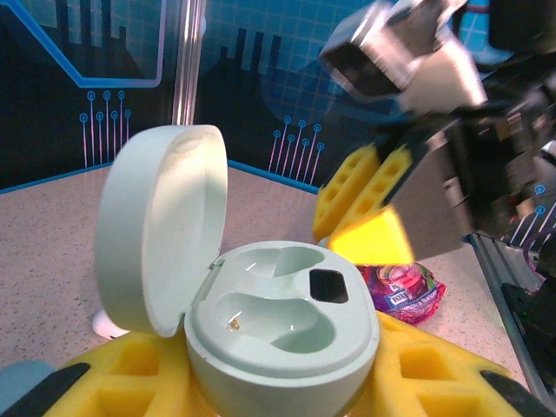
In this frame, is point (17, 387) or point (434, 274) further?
point (434, 274)

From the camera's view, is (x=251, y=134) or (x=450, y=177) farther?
(x=251, y=134)

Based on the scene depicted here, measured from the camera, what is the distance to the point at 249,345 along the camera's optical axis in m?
0.063

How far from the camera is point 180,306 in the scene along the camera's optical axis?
76 millimetres

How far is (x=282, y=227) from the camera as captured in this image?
1.857ft

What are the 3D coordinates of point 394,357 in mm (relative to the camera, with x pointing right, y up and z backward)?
(24, -31, -69)

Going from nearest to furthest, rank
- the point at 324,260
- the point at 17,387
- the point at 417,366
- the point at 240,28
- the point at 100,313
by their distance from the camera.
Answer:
1. the point at 417,366
2. the point at 324,260
3. the point at 17,387
4. the point at 100,313
5. the point at 240,28

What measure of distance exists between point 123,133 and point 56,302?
19.15 inches

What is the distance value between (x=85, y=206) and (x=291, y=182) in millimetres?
458

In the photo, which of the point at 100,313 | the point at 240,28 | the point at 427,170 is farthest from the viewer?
the point at 240,28

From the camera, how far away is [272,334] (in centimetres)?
7.2

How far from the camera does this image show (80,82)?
590 millimetres

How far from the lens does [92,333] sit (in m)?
0.299

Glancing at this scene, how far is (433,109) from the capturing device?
7.30 inches

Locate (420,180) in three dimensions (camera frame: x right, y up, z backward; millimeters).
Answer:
(66, 13, -156)

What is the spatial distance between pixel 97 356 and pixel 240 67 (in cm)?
81.0

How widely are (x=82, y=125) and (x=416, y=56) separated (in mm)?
635

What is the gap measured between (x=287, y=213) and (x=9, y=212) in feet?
1.359

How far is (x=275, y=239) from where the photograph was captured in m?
0.522

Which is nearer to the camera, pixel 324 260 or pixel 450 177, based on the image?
pixel 324 260

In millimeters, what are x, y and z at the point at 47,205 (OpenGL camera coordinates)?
(-331, 4, -480)

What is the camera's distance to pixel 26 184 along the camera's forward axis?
543 mm

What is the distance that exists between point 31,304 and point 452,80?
0.384 meters
